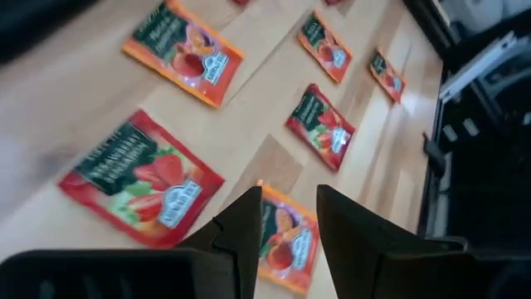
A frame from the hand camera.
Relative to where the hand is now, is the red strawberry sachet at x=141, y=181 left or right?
left
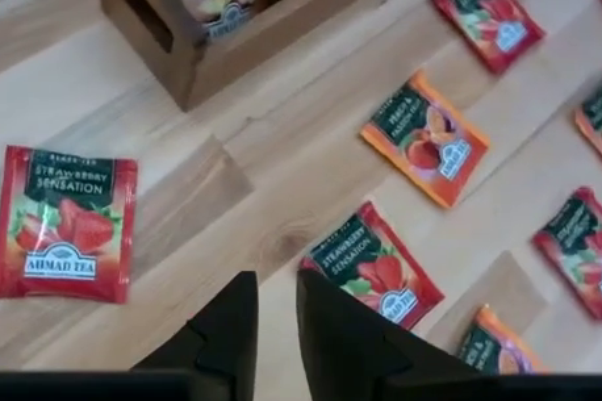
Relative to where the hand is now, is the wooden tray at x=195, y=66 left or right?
left
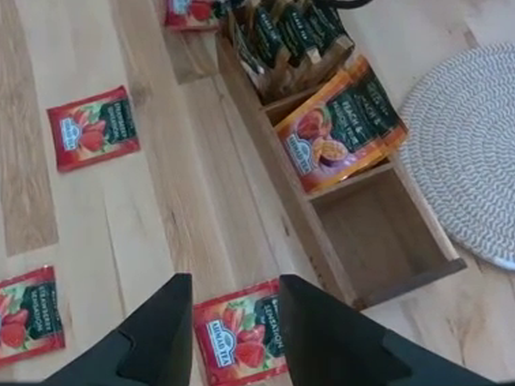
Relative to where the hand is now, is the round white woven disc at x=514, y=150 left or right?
right
